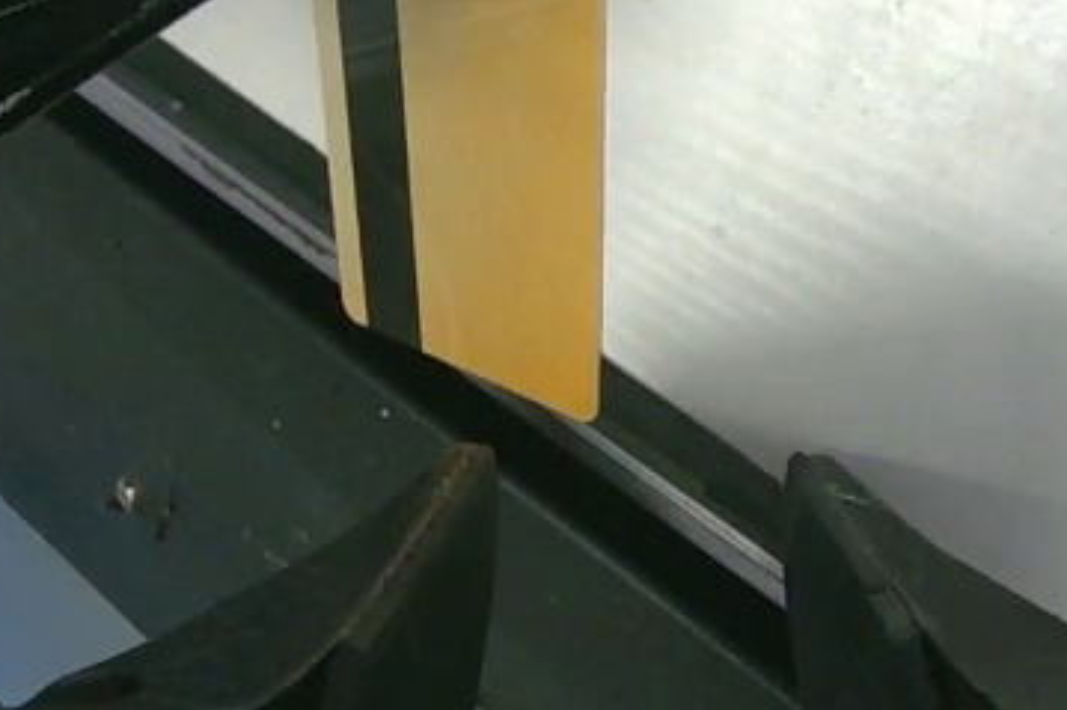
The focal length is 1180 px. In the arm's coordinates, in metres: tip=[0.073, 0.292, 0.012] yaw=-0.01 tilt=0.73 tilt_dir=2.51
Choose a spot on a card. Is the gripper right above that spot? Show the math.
Card: pixel (497, 96)
Where the gripper would land: (698, 428)
Gap right in the image ≈ -0.033 m
Gap up in the image ≈ 0.041 m
Image right, in the arm's axes = (cos(yaw), sin(yaw)) = (cos(-0.01), sin(-0.01)) = (1.000, -0.010)
Image up, in the arm's axes = (-sin(yaw), cos(yaw)) = (0.010, 1.000)
Move = gap right × image right + gap up × image up = -0.033 × (1.000, -0.010) + 0.041 × (0.010, 1.000) = (-0.033, 0.041) m
New position = tip + move = (0.073, 0.292) + (-0.033, 0.041) = (0.040, 0.333) m
Distance to move = √((-0.033)² + 0.041²) = 0.053 m
Lined up (within 0.02 m)? 0.053 ≥ 0.02, so no
